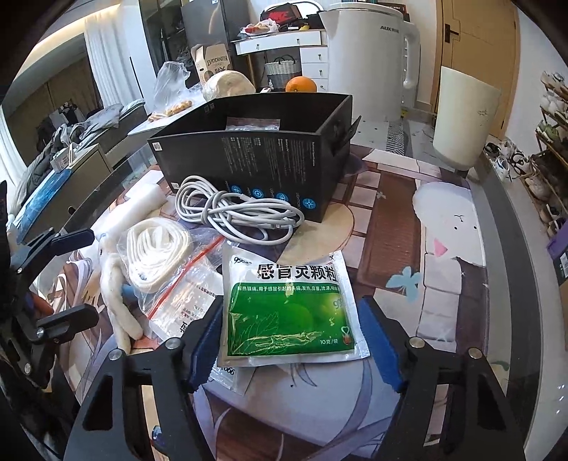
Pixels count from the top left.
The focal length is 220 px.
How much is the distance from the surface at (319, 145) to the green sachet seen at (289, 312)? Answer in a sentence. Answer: The estimated distance from the green sachet seen at (289, 312) to the surface at (319, 145) is 9.5 cm.
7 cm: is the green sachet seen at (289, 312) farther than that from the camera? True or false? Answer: True
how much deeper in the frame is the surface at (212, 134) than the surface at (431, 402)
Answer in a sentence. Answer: Seen from the camera, the surface at (212, 134) lies further off than the surface at (431, 402) by about 9.3 cm.
